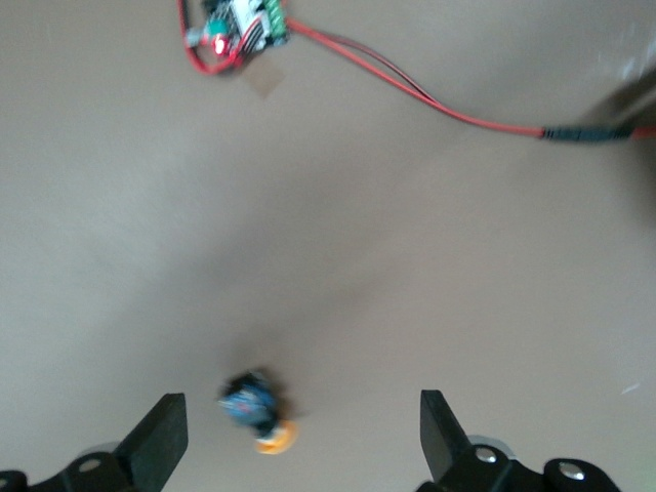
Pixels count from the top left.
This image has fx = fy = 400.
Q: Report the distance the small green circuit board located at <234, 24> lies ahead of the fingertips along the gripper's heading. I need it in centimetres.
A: 10.1
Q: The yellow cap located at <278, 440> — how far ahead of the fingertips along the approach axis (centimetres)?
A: 20.9
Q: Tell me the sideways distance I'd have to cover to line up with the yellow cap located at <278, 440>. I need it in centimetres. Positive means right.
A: -4.2
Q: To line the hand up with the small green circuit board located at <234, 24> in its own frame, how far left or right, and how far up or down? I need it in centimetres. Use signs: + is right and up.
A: [-5.1, 19.7]
